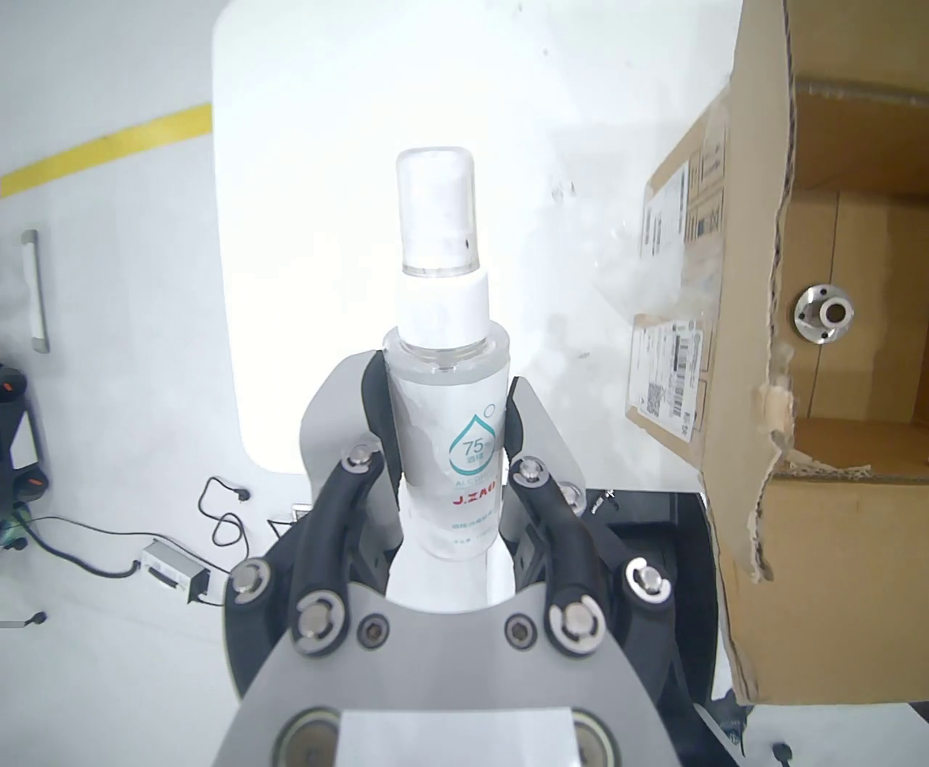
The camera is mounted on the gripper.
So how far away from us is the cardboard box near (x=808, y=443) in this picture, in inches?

10.4

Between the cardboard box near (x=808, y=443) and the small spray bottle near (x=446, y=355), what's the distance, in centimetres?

34.0

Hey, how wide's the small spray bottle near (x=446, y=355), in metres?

0.038

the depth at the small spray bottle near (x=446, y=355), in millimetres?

102

